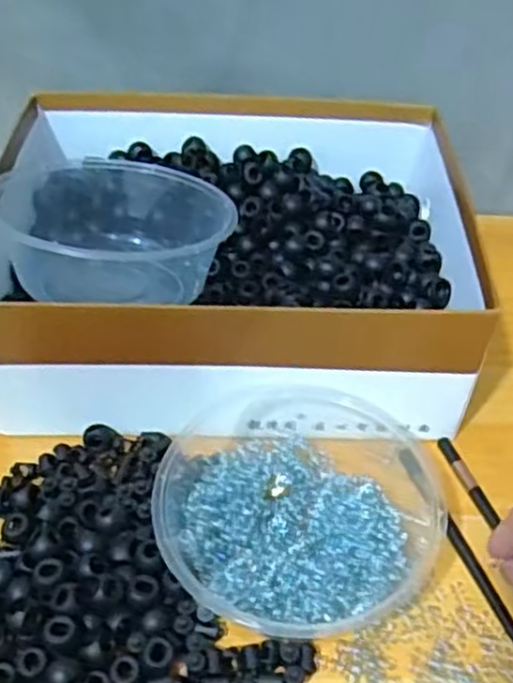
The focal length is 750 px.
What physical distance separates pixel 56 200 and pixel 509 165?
1.145 ft

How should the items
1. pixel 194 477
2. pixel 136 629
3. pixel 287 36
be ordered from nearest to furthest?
pixel 136 629 → pixel 194 477 → pixel 287 36

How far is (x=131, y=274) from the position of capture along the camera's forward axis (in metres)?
0.480

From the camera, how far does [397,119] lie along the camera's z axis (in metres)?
0.552

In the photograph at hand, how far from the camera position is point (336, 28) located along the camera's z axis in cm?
53.6

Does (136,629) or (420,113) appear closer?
(136,629)

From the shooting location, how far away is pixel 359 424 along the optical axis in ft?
1.499

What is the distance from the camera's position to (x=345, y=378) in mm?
454

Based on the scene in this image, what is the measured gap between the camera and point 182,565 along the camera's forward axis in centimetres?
35.3

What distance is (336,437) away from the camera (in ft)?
1.503

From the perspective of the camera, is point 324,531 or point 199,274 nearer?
point 324,531

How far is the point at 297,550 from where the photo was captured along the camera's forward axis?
38.2 centimetres

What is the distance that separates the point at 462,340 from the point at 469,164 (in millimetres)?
251

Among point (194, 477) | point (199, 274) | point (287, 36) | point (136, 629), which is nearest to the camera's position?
point (136, 629)

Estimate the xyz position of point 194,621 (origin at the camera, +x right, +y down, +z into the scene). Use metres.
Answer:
(-0.031, 0.142, 0.371)

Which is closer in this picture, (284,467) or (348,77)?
(284,467)

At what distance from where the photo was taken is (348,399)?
0.455 metres

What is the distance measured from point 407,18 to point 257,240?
18.6 cm

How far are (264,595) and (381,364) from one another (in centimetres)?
13.4

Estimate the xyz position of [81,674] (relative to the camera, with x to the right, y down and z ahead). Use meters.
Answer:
(-0.083, 0.158, 0.347)

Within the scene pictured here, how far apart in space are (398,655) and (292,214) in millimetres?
301

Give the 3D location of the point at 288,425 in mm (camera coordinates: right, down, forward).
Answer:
(20, 52, 456)

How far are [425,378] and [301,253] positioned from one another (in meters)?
0.130
